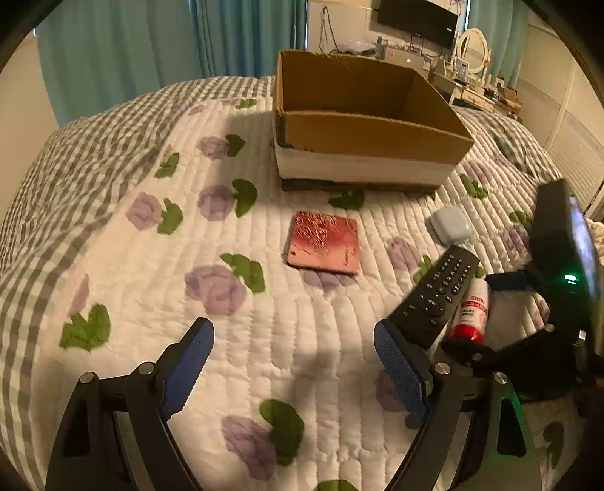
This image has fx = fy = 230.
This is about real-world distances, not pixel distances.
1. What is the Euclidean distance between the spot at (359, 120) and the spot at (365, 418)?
Looks like 0.232 metres.
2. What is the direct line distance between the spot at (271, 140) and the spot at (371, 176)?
Roughly 0.145 metres in a straight line.
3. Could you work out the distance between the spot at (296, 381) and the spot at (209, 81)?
Somewhere around 0.565 metres.
